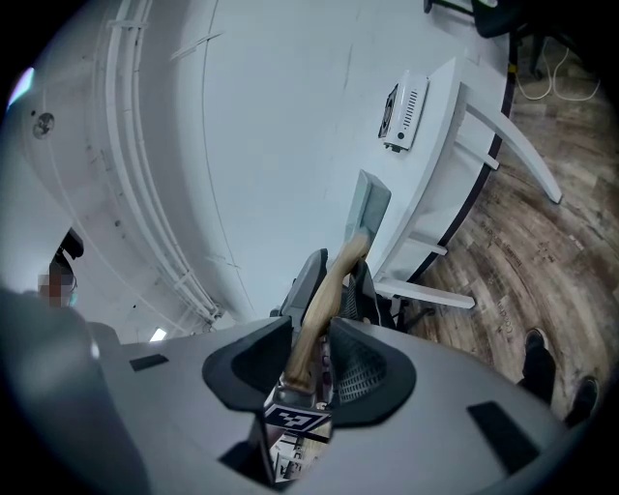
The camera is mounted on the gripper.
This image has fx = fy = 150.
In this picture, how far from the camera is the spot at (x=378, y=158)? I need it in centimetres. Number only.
77.5
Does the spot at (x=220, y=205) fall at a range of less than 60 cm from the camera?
no
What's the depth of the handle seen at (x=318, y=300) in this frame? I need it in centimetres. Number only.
11.1
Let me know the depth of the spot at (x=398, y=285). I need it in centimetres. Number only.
63.2
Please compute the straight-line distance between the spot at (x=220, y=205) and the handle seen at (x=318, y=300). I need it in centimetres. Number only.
161.3
